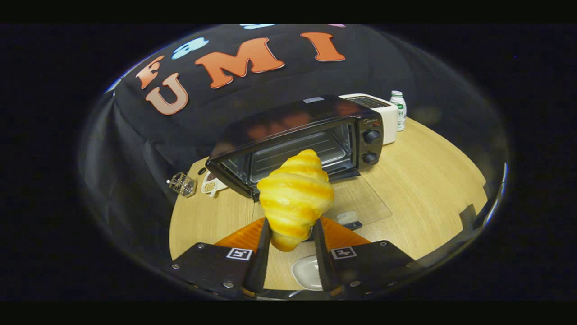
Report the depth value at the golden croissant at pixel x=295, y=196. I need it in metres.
0.116 metres.

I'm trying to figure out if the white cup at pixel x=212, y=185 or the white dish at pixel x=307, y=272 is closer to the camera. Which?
The white dish.

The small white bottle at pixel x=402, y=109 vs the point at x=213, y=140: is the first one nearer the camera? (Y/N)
Y.

